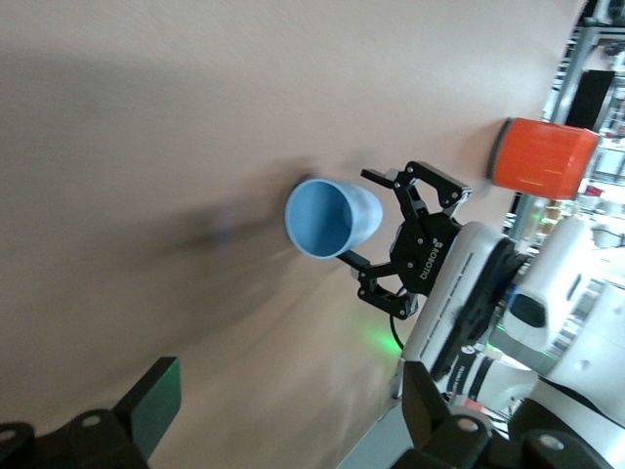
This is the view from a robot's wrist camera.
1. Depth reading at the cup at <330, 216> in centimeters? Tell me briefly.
It's 42.6 centimeters away.
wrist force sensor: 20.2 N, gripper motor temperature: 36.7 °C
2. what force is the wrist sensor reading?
the wrist force sensor reads 20.2 N.
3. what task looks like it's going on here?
another robot arm seems to be picking up or putting down a light blue cup.
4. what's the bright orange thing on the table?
it's a rounded, cup-like orange object with a dark band at one end, but i can't tell exactly what it is.
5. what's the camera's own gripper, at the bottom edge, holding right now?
nothing, it's empty
